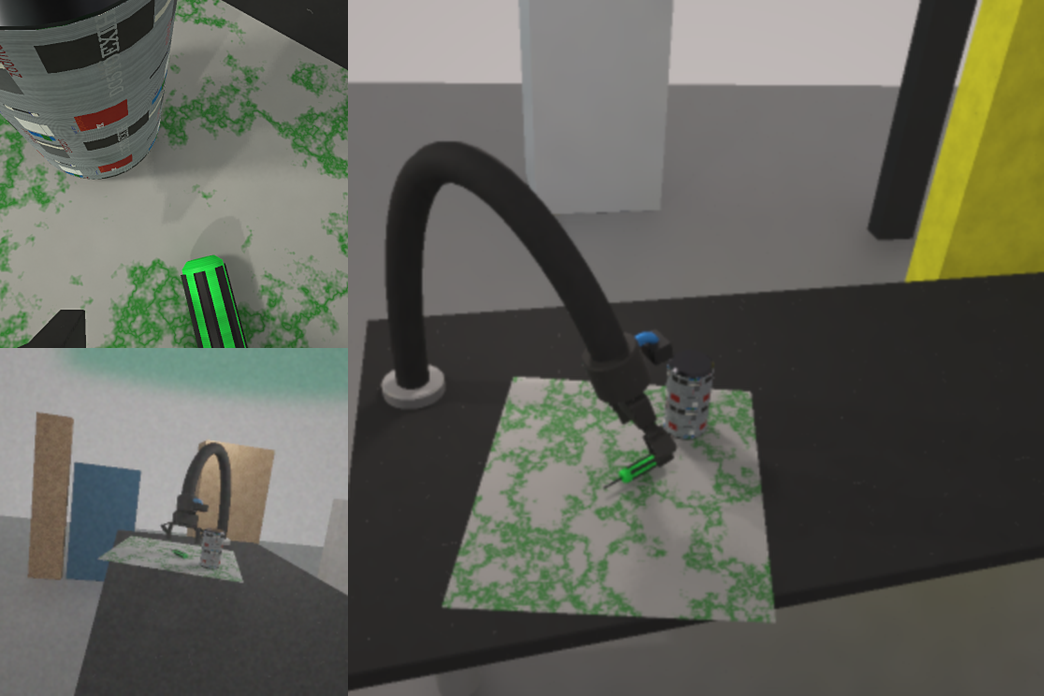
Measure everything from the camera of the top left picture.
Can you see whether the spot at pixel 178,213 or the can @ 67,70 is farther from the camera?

It would be the spot at pixel 178,213.

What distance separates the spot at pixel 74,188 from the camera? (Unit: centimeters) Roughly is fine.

Somewhere near 17 centimeters.

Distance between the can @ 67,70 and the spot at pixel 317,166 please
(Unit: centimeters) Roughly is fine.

About 15 centimeters, straight-line.

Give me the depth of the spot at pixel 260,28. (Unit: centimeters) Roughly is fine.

20 centimeters or so.

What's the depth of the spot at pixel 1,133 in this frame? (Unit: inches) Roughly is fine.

I'd say 7 inches.

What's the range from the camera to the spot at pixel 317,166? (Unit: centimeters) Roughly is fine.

I'd estimate 18 centimeters.

